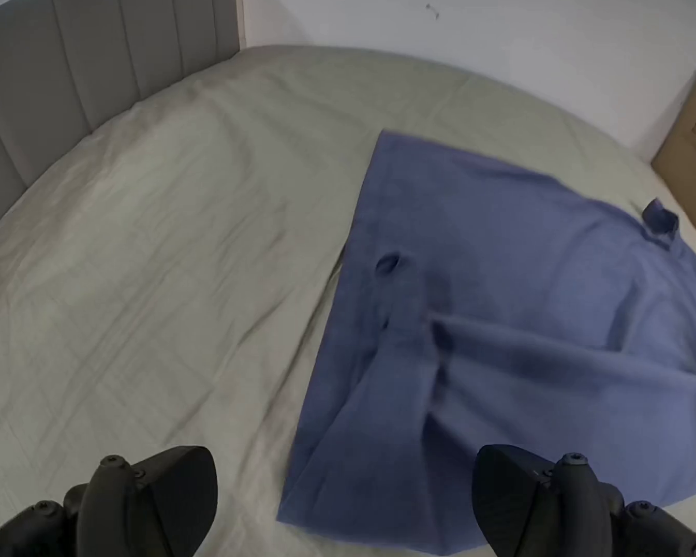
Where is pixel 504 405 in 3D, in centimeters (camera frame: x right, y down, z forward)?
(8.8, 6.9, 13.8)

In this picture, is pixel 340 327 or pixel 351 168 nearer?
pixel 340 327

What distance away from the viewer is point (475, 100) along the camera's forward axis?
1.572 feet

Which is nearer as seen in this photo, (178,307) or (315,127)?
(178,307)

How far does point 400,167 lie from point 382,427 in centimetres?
23.2

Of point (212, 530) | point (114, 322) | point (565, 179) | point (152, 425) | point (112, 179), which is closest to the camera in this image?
point (212, 530)

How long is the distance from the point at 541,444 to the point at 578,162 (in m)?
0.490

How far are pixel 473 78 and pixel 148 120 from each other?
75.8 centimetres

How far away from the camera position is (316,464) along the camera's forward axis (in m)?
0.116

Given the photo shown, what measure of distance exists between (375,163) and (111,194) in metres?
0.277

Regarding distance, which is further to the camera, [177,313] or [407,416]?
[177,313]

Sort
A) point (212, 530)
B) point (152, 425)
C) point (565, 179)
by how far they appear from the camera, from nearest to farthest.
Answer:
point (212, 530) < point (152, 425) < point (565, 179)

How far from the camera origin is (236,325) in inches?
6.27

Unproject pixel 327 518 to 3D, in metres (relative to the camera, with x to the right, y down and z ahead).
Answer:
(-0.009, 0.105, 0.100)

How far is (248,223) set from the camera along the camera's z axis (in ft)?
0.692

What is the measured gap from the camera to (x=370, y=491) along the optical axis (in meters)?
0.108

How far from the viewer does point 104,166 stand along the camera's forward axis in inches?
10.84

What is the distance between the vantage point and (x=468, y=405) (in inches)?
5.45

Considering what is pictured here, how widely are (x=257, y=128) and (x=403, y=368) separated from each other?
310 mm

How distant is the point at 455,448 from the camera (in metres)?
0.123

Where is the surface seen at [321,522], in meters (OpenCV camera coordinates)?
(-0.012, 0.107, 0.099)

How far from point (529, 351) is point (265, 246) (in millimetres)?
186

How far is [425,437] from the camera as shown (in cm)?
12.6
